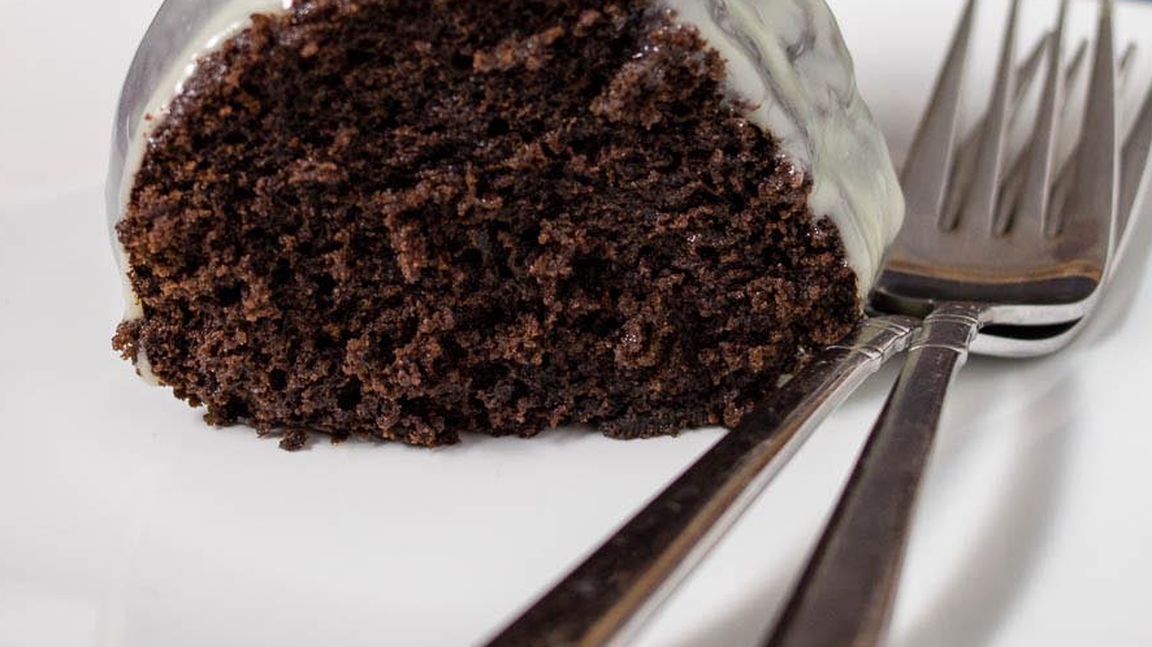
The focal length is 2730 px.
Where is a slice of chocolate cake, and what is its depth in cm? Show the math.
Pixel: (496, 126)
Endpoints: (115, 221), (841, 42)
Apparent size = sqrt((841 - 115)^2 + (221 - 42)^2) = 748 px
True size ≈ 7.6 cm
Depth = focal length * true size / apparent size = 2730 * 7.6 / 748 = 27.7 cm
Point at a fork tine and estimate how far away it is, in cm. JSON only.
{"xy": [1095, 146], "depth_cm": 31.2}
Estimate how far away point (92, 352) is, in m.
0.29
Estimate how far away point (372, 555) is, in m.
0.27
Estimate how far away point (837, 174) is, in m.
0.28
